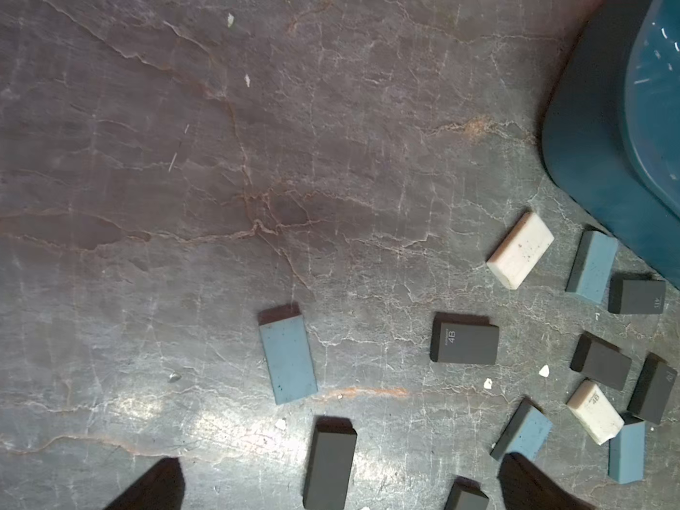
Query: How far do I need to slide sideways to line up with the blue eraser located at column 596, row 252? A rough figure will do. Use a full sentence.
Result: The left/right displacement of the blue eraser located at column 596, row 252 relative to the tool tip is 18 centimetres to the right.
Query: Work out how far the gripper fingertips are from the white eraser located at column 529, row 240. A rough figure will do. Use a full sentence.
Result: Distance from the claw tips to the white eraser located at column 529, row 240 is estimated at 19 centimetres.
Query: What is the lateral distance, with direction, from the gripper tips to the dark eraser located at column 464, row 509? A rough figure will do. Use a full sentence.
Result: I need to move sideways to line up with the dark eraser located at column 464, row 509, and the move is 8 centimetres to the right.
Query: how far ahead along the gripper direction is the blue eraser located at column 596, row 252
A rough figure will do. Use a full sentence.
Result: For the fingertips to be even with the blue eraser located at column 596, row 252, the arm must advance 15 centimetres.
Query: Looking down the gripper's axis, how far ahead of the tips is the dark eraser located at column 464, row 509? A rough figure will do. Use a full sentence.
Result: The dark eraser located at column 464, row 509 lies ahead of the gripper tips, along the gripper axis, by 7 centimetres.
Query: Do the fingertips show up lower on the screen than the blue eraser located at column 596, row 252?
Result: Yes.
